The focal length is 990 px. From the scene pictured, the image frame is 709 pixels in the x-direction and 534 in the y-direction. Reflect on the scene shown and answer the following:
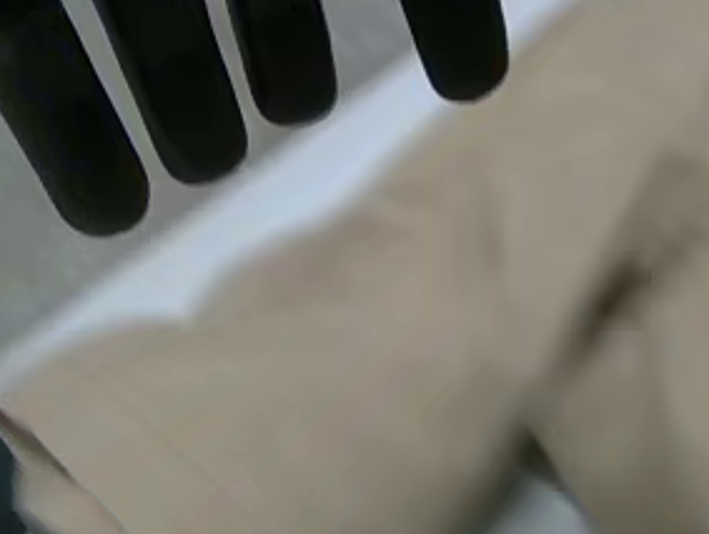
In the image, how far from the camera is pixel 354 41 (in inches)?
29.28

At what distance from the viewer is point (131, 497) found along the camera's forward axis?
31.8cm

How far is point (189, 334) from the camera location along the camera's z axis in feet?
1.263

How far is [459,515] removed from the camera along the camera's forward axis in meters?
0.272

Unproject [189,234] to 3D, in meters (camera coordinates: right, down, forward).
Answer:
(-0.110, -0.021, 0.671)

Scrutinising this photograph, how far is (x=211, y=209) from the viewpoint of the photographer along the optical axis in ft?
2.289

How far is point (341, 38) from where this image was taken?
0.740m

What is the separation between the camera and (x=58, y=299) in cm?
68.4

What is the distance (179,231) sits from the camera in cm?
69.2

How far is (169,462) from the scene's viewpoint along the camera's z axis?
12.72 inches

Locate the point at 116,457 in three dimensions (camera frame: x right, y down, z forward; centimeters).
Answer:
(-8.1, 6.5, 33.8)
